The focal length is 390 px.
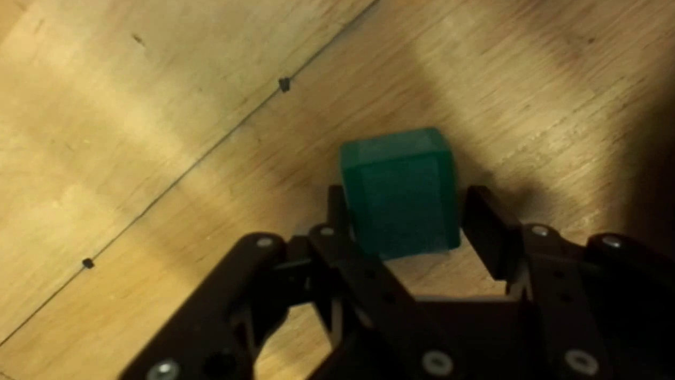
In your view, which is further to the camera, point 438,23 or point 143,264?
point 143,264

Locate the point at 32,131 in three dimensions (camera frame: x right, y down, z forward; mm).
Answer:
(-133, -26, 172)

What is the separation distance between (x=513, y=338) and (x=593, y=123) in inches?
4.58

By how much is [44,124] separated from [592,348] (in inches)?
8.20

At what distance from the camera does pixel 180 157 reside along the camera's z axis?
0.569 feet

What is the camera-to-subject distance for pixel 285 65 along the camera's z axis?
157mm

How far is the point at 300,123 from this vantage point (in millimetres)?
166

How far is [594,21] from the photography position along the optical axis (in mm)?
146

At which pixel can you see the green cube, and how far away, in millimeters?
(402, 204), 147 millimeters

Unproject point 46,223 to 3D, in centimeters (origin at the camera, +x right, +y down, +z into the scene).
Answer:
(-14.0, 1.6, 19.0)

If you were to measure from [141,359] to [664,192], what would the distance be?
0.206 meters

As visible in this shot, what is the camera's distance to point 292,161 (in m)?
0.172

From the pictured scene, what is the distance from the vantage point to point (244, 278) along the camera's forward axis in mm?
101

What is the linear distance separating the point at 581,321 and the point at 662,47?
0.425ft

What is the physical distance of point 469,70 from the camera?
15.5cm

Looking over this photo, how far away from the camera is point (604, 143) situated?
0.536 ft

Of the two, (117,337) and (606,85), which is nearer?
(606,85)
